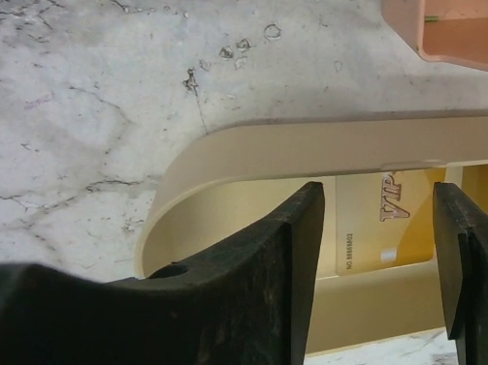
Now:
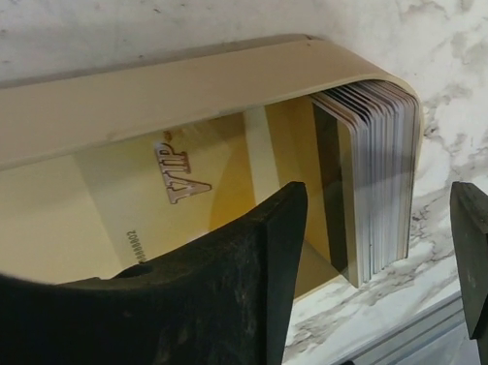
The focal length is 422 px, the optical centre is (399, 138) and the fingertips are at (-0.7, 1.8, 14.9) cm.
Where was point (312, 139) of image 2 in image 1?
out of view
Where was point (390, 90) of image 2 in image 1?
out of view
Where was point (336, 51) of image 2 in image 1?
out of view
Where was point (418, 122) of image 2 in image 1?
out of view
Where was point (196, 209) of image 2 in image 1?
[394, 229]
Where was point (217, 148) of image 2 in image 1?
[422, 187]
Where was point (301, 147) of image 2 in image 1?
[483, 201]
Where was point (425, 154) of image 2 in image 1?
out of view
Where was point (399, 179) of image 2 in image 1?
out of view
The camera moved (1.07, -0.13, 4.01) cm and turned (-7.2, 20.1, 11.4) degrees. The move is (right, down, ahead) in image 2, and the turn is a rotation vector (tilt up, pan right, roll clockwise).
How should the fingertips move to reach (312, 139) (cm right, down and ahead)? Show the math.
Match in image 1: out of view, so can't triangulate
Depth by eye ≈ 14.8 cm
Right of the camera = (x - centre x) * depth / focal length = (312 - 399) * 14.8 / 422 = -3.1 cm
Down from the camera = (y - centre y) * depth / focal length = (139 - 138) * 14.8 / 422 = 0.0 cm
Offset = (right, down, depth) - fingertips = (-3.1, 0.0, 14.8) - (-0.7, 1.8, 14.9) = (-2.4, -1.8, -0.1) cm
Would the fingertips close on that exact spot? maybe
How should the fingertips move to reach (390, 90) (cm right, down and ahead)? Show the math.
Match in image 1: out of view, so can't triangulate
Depth by eye ≈ 14.3 cm
Right of the camera = (x - centre x) * depth / focal length = (390 - 399) * 14.3 / 422 = -0.3 cm
Down from the camera = (y - centre y) * depth / focal length = (90 - 138) * 14.3 / 422 = -1.6 cm
Offset = (right, down, depth) - fingertips = (-0.3, -1.6, 14.3) - (-0.7, 1.8, 14.9) = (0.4, -3.4, -0.6) cm
Would the fingertips close on that exact spot? no
